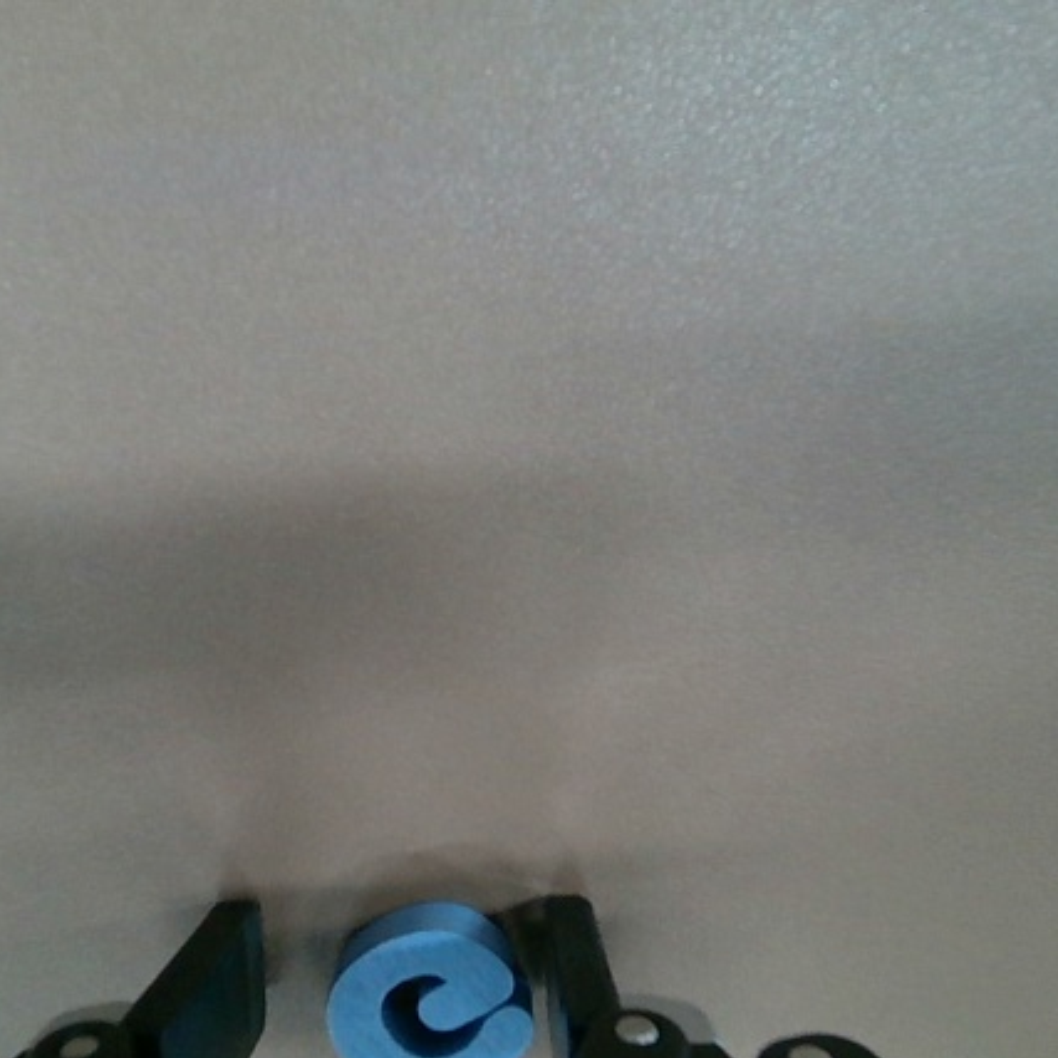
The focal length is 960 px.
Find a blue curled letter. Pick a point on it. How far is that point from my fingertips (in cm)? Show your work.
Where the fingertips would meet: pixel (396, 947), depth ≈ 16.4 cm
Blue curled letter: pixel (429, 1009), depth ≈ 14.8 cm
Forward = object depth − fingertip depth = 14.8 − 16.4 = -1.6 cm
Right of the fingertips ≈ 0.6 cm
Down from the fingertips ≈ 0.4 cm
Straight-line distance = √(forward² + right² + down²) = √((-1.6)² + 0.6² + 0.4²) = 1.8 cm
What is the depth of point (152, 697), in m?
0.143
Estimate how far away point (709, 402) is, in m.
0.133
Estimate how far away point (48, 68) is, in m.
0.121
